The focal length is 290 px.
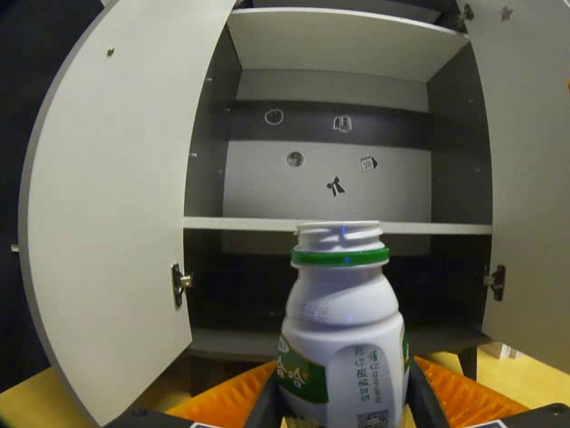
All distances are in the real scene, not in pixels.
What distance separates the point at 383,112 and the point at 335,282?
691 mm

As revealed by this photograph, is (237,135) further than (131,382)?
Yes

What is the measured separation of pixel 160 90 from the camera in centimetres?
29.5

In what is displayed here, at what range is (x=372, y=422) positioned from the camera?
0.086 metres

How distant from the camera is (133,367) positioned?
0.232 metres

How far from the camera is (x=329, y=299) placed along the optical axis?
0.319 ft

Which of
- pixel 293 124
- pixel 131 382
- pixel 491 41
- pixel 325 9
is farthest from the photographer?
pixel 293 124

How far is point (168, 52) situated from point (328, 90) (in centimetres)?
48.5

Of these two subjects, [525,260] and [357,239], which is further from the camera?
[525,260]

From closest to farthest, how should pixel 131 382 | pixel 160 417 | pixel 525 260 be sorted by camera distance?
pixel 160 417, pixel 131 382, pixel 525 260

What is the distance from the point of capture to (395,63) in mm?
583

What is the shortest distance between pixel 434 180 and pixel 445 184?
0.065 meters

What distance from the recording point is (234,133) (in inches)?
26.51

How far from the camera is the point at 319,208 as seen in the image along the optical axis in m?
0.663

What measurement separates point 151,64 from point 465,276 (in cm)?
60.4

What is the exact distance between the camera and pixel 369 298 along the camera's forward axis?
96 millimetres

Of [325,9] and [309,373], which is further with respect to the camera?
[325,9]

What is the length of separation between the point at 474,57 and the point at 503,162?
0.272 meters

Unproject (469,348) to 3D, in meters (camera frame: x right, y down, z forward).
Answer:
(0.276, 0.239, 0.334)

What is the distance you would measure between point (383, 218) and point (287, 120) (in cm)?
35.9

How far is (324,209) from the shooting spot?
26.08 inches

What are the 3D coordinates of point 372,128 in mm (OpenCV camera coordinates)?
(210, -244, 665)

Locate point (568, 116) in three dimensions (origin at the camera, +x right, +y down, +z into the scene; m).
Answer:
(0.318, -0.141, 0.194)
